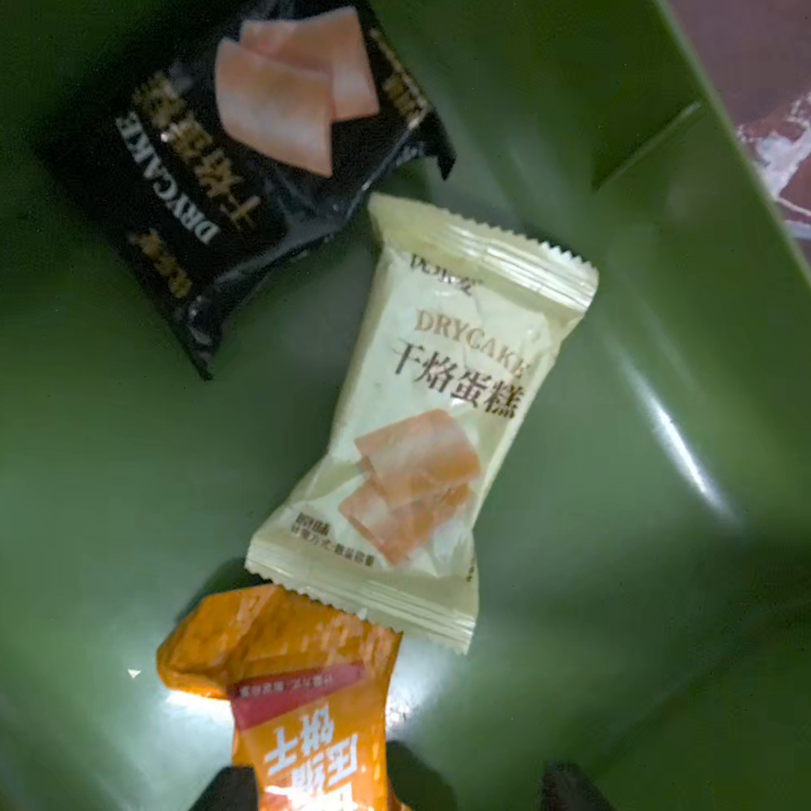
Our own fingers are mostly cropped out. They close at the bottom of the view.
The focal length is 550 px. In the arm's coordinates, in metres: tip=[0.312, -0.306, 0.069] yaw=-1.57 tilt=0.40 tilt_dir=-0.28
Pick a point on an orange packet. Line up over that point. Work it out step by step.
Orange packet: at (263, 650)
Going straight down, the gripper lands at: (383, 708)
Offset right in the image: about -0.026 m
Offset up in the image: about 0.012 m
Image right, in the arm's axes = (cos(yaw), sin(yaw)) = (cos(-1.57), sin(-1.57)) = (0.001, -1.000)
Image up, in the arm's axes = (-sin(yaw), cos(yaw)) = (1.000, 0.001)
Move = offset right * image right + offset up * image up = -0.026 * (0.001, -1.000) + 0.012 * (1.000, 0.001) = (0.012, 0.026) m
Target = tip + move = (0.312, -0.306) + (0.012, 0.026) = (0.324, -0.280) m
Distance to move = sqrt(0.012^2 + 0.026^2) = 0.029 m
Lined up before moving (within 0.02 m)? 0.029 >= 0.02, so no
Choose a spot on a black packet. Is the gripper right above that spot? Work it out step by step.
Black packet: at (209, 214)
Going straight down, the gripper lands at: (383, 708)
Offset right in the image: about -0.034 m
Offset up in the image: about 0.098 m
Image right, in the arm's axes = (cos(yaw), sin(yaw)) = (cos(-1.57), sin(-1.57)) = (0.001, -1.000)
Image up, in the arm's axes = (-sin(yaw), cos(yaw)) = (1.000, 0.001)
Move = offset right * image right + offset up * image up = -0.034 * (0.001, -1.000) + 0.098 * (1.000, 0.001) = (0.098, 0.034) m
Target = tip + move = (0.312, -0.306) + (0.098, 0.034) = (0.410, -0.272) m
Distance to move = sqrt(0.098^2 + 0.034^2) = 0.104 m
Lined up (within 0.02 m)? 0.104 >= 0.02, so no
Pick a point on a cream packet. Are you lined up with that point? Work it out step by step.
Cream packet: at (477, 303)
Going straight down, the gripper lands at: (383, 708)
Offset right in the image: about 0.021 m
Offset up in the image: about 0.082 m
Image right, in the arm's axes = (cos(yaw), sin(yaw)) = (cos(-1.57), sin(-1.57)) = (0.001, -1.000)
Image up, in the arm's axes = (-sin(yaw), cos(yaw)) = (1.000, 0.001)
Move = offset right * image right + offset up * image up = 0.021 * (0.001, -1.000) + 0.082 * (1.000, 0.001) = (0.082, -0.021) m
Target = tip + move = (0.312, -0.306) + (0.082, -0.021) = (0.394, -0.327) m
Distance to move = sqrt(0.082^2 + (-0.021)^2) = 0.085 m
Lined up (within 0.02 m)? 0.085 >= 0.02, so no
